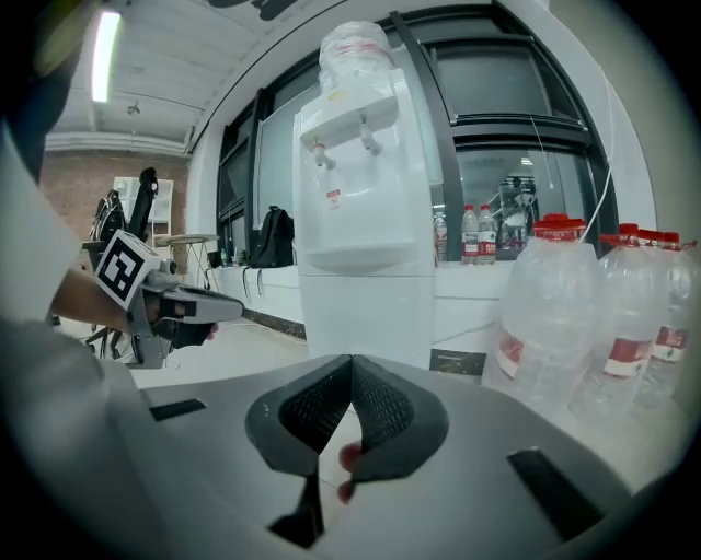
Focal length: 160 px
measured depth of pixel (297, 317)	33 inches.
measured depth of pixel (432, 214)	10 inches.
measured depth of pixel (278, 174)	49 inches.
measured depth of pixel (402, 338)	11 inches.
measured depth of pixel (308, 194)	14 inches.
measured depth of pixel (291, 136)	44 inches.
